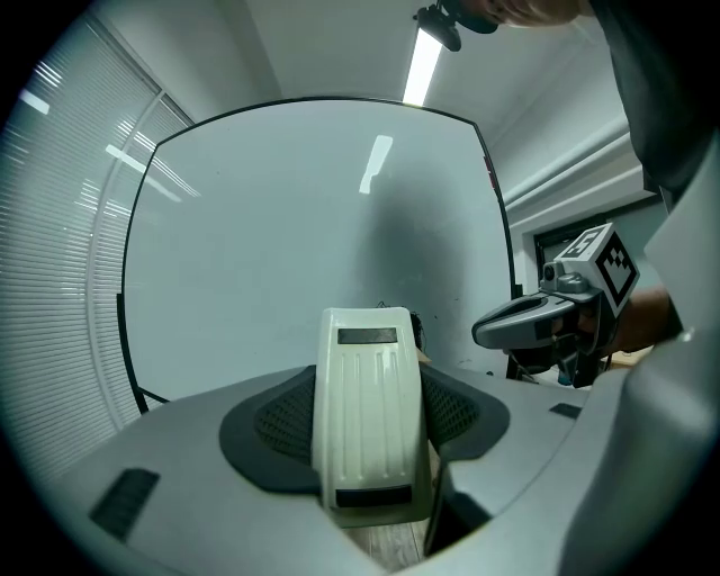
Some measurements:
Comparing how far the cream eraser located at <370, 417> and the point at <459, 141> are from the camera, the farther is the point at <459, 141>.
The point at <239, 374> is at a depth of 29.4cm.
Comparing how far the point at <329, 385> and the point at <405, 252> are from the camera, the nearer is the point at <329, 385>.
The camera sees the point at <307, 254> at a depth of 32.5cm.
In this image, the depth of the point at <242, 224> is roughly 30.9cm.
